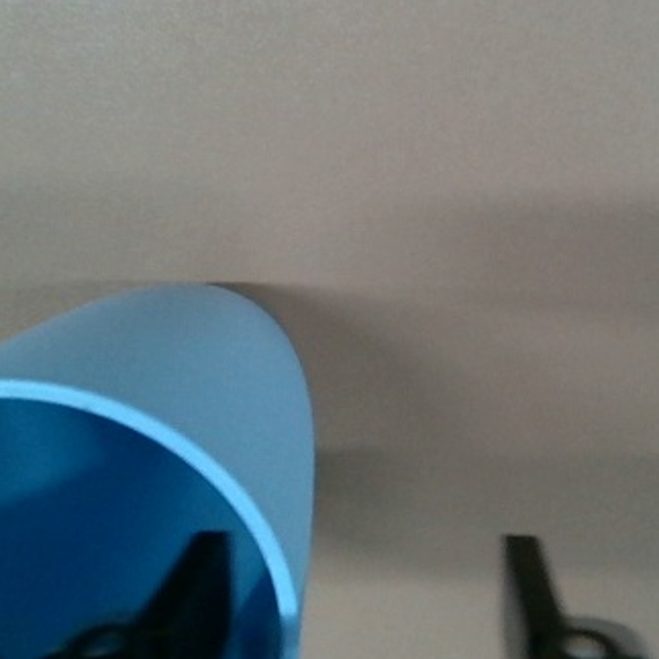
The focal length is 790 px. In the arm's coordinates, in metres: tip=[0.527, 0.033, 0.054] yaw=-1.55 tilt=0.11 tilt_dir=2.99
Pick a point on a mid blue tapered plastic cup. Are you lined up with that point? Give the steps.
Mid blue tapered plastic cup: at (3, 509)
Going straight down, the gripper lands at: (386, 453)
Gap right in the picture ≈ -0.082 m
Gap up in the picture ≈ 0.011 m (measured in the arm's xy plane; from this camera angle, the point appears below the landing spot)
Picture right, in the arm's axes = (cos(yaw), sin(yaw)) = (cos(-1.55), sin(-1.55)) = (0.021, -1.000)
Picture up, in the arm's axes = (-sin(yaw), cos(yaw)) = (1.000, 0.021)
Move = gap right × picture right + gap up × picture up = -0.082 × (0.021, -1.000) + 0.011 × (1.000, 0.021) = (0.009, 0.082) m
Goal = tip + move = (0.527, 0.033) + (0.009, 0.082) = (0.536, 0.115) m
Length of the move = √(0.009² + 0.082²) = 0.082 m
Lined up (within 0.02 m)? 0.082 ≥ 0.02, so no
